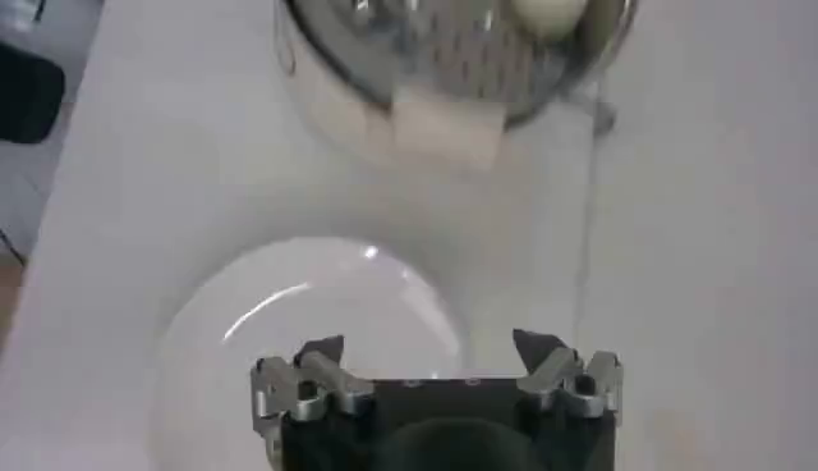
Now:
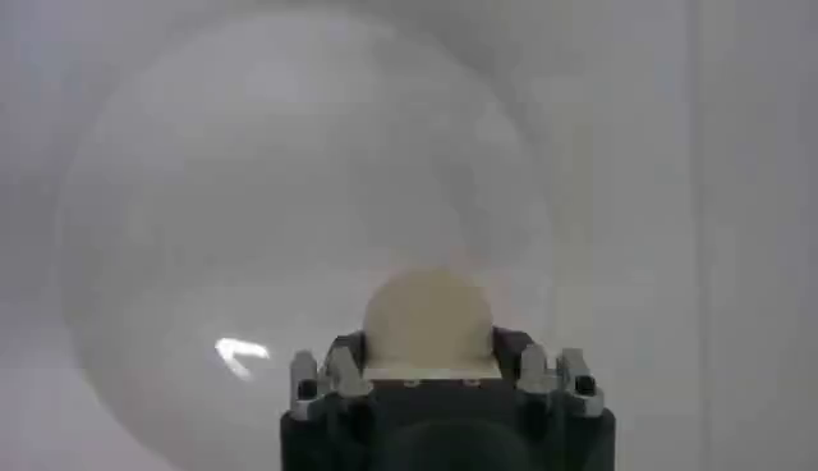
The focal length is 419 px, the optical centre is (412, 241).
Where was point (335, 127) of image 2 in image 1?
[349, 306]
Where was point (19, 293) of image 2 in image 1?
[121, 367]
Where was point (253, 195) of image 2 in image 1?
[287, 336]
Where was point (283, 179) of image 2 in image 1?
[308, 330]
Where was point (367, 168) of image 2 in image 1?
[361, 334]
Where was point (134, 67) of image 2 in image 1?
[241, 243]
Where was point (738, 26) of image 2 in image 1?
[604, 293]
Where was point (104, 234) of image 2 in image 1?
[190, 343]
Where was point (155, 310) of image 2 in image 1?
[202, 397]
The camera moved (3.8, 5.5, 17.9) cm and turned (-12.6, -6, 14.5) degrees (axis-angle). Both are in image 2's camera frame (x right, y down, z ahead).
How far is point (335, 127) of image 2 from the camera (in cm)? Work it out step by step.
Match in image 1: (349, 306)
Lens distortion: small
Corrected for the turn = (349, 306) rotated by (12.6, 6, -14.5) degrees = (400, 222)
Disparity in y = 222 - 127 = 95 px
Pixels from centre = 222 - 241 = -19 px
Depth = (focal length · move down - pixels from centre · move ahead) / disparity = (419 · 5.5 - (-19) · 17.9) / 95 = (2304.5 - (-340.1)) / 95 = 2644.6 / 95 = 27.8 cm
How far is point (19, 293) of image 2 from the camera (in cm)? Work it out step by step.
Match in image 1: (121, 367)
Lens distortion: small
Corrected for the turn = (121, 367) rotated by (12.6, 6, -14.5) degrees = (219, 323)
Disparity in x = 219 - 19 = 200 px
Pixels from centre = 219 - 412 = -193 px
Depth = (focal length · move right - pixels from centre · move ahead) / disparity = (419 · 3.8 - (-193) · 17.9) / 200 = (1592.2 - (-3454.7)) / 200 = 5046.9 / 200 = 25.2 cm
